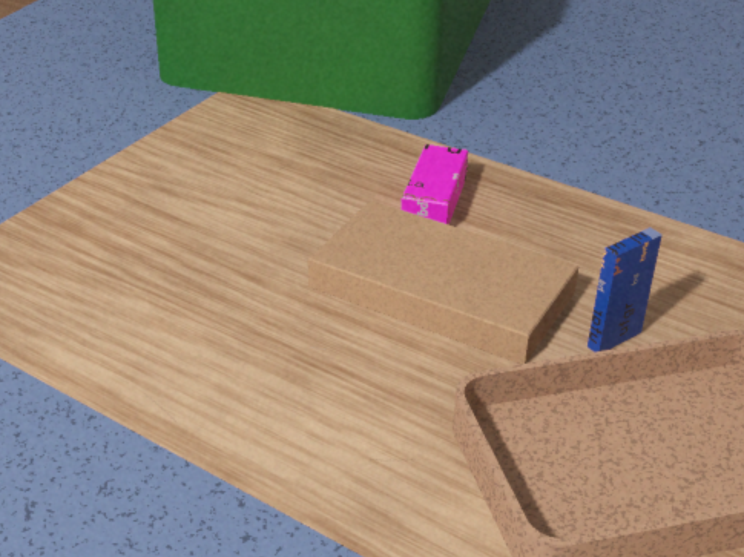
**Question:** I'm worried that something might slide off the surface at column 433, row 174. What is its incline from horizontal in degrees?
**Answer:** 0°

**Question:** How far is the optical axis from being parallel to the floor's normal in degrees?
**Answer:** 54°

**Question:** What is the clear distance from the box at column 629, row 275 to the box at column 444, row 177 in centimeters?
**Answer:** 11.5 cm

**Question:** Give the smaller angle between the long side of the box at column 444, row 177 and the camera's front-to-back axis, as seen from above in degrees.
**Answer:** 13°

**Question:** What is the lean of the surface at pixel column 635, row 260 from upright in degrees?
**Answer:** 0°

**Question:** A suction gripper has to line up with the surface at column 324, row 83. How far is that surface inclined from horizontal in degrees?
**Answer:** 90°

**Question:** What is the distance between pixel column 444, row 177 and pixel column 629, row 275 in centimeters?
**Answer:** 14.7 cm

